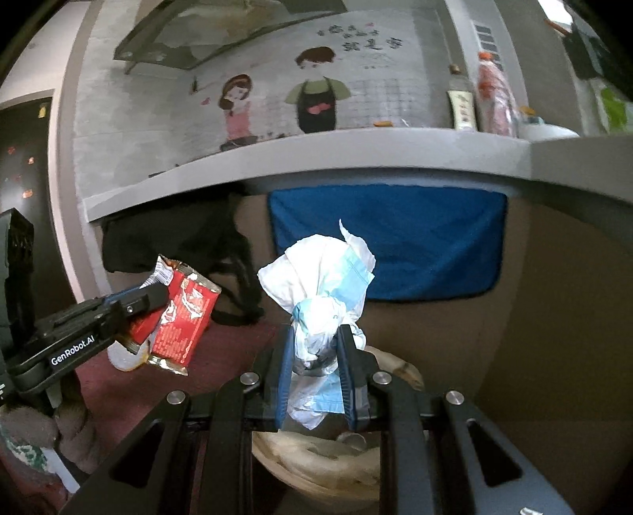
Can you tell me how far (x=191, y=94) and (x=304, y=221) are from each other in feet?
3.916

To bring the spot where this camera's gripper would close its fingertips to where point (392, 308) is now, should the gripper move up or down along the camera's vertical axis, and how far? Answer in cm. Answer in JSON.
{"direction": "down", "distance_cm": 2.8}

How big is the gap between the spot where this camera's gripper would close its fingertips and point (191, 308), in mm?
121

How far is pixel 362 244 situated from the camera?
167 mm

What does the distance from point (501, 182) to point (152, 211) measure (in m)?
0.698

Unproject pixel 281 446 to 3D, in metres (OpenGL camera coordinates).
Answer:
(-0.038, -0.201, -0.221)

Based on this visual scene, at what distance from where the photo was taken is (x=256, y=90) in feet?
2.708

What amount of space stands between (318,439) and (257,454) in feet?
0.278

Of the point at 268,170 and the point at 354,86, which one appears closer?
the point at 268,170

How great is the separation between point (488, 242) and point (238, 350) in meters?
0.438

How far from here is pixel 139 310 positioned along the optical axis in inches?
5.59

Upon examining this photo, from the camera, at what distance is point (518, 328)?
0.271 m

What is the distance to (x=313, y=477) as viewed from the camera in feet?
0.643

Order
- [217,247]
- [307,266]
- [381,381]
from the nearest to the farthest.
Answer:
[381,381], [307,266], [217,247]

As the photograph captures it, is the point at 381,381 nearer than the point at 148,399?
Yes

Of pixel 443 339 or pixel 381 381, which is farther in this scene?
pixel 443 339

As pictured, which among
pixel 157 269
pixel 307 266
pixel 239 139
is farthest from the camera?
pixel 239 139

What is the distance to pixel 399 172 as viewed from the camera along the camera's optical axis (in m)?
0.303

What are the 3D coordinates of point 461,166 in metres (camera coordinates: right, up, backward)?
(0.181, 0.126, -0.242)

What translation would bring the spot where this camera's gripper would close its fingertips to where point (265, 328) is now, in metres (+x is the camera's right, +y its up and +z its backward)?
(-0.098, -0.080, -0.331)

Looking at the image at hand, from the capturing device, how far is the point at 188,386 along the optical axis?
316 mm

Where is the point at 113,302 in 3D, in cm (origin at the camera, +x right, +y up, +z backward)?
(-13.7, -2.3, -12.2)

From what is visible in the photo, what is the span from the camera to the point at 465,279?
0.999 feet

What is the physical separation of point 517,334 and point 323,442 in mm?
322

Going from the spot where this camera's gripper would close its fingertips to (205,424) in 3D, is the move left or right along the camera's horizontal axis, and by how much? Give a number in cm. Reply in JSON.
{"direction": "left", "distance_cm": 3.7}

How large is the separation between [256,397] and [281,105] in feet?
3.412

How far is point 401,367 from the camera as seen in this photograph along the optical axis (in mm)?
320
